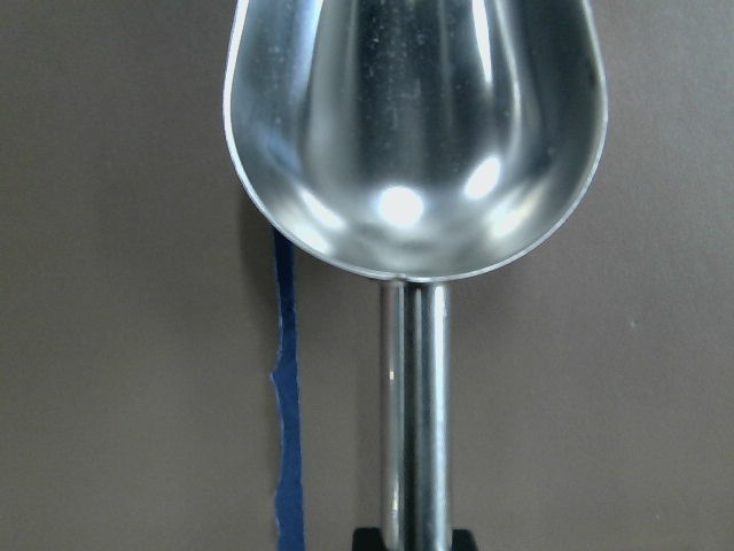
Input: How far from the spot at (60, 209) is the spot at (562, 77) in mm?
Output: 166
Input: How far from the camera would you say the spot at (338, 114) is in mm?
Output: 155
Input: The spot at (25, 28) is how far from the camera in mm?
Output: 174
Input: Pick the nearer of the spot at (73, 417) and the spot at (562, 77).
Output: spot at (562, 77)
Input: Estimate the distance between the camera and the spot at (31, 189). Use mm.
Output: 178
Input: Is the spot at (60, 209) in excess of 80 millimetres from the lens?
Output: Yes
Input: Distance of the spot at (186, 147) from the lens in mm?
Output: 178
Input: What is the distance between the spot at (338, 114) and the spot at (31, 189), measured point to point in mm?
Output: 108
